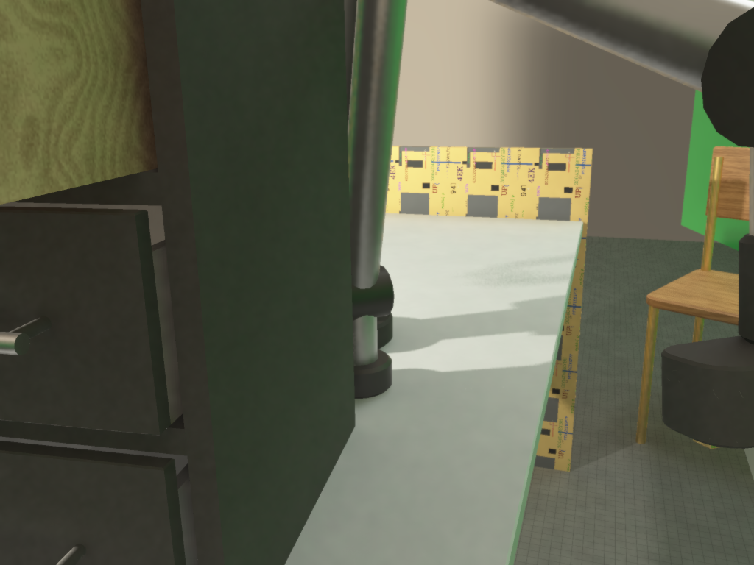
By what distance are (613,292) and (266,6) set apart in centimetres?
338.8

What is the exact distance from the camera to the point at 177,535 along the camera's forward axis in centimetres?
39.6

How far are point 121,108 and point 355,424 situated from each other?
460 millimetres

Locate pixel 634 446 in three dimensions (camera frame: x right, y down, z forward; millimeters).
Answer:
(767, 489, 2056)

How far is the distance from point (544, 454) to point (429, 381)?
1246 mm

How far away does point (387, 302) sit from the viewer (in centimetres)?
76.5

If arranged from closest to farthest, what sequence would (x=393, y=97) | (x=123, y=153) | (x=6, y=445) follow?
(x=123, y=153)
(x=6, y=445)
(x=393, y=97)

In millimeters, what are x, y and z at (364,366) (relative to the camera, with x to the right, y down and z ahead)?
(-14, 95, 774)

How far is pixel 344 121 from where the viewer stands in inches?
24.34

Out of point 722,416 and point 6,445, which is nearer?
point 722,416

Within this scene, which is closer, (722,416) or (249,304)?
(722,416)

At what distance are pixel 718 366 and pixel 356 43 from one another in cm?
46.4

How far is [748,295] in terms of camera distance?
12.54 inches

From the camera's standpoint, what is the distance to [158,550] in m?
0.393

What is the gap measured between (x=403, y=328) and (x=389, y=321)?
0.072 meters

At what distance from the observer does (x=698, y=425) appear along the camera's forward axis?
0.983 feet

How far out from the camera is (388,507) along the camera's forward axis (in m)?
0.575

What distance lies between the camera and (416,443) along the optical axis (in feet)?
2.218

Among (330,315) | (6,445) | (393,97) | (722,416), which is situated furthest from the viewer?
(393,97)

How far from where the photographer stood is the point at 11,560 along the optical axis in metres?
0.420

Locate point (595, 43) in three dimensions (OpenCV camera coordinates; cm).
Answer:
(12.7, -13.9, 40.1)

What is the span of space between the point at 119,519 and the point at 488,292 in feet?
2.775

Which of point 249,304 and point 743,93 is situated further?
point 249,304
